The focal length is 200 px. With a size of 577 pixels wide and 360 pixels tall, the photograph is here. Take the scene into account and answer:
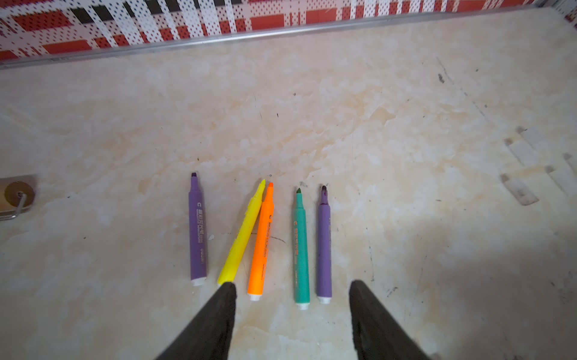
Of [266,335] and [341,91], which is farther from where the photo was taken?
[341,91]

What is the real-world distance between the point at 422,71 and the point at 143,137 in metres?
0.461

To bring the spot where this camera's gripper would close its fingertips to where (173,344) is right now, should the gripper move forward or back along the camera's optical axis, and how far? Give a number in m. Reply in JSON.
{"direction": "back", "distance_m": 0.035}

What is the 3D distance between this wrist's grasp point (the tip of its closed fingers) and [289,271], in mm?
139

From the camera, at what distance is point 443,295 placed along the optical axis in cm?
22.4

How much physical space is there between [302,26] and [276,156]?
11.43 inches

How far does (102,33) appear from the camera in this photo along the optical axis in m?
0.355

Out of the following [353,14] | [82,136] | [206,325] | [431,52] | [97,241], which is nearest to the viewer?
[206,325]

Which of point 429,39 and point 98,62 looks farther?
point 429,39

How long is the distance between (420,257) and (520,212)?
0.159 m

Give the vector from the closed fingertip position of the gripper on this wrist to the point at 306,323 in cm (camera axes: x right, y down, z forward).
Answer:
(1.5, 9.0, 11.3)

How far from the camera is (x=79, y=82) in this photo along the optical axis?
312 mm

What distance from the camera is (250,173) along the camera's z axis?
268 millimetres

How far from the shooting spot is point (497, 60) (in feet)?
1.258

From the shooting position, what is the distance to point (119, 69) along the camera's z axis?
326mm

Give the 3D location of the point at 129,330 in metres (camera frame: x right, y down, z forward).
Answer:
(-0.158, 0.140, 0.198)

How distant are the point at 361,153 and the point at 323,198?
3.57 inches

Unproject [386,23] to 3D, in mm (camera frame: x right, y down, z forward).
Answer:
(196, -298, 417)

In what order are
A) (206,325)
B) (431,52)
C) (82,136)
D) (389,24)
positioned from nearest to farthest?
(206,325)
(82,136)
(431,52)
(389,24)

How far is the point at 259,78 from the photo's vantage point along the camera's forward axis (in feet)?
1.096

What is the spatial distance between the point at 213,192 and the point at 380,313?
0.744ft

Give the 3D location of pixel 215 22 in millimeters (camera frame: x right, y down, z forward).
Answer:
(-147, -280, 390)

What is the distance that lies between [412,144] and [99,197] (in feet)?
1.378

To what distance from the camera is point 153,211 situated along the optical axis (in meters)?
0.243

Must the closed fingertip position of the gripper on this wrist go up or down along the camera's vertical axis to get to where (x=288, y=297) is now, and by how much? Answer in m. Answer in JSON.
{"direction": "down", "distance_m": 0.069}

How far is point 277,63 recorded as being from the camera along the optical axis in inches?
13.74

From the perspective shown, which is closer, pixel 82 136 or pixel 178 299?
pixel 178 299
